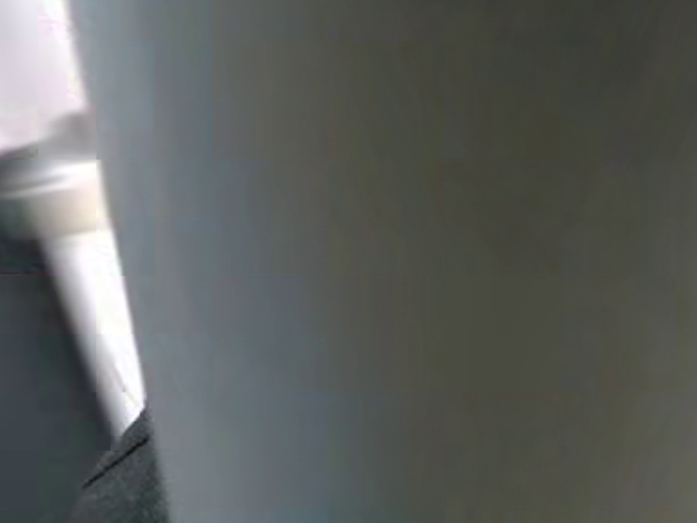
Along the camera's viewing axis, the leg located at <476, 264> is 5.0 cm out.
The z-distance from the camera to the spot at <300, 453> is 5.8 cm.
The segment joining the spot at <327, 369> and the spot at <147, 493> has a length of 2.7 cm.
Judging by eye, the spot at <472, 13> is 4.4 cm from the camera.
The depth of the spot at <440, 473> is 5.7 cm.
Subtracting the depth of the spot at <559, 206> from that of the spot at <147, 493> gives 2.2 cm.
The spot at <307, 217> sits 5.0 cm from the camera.
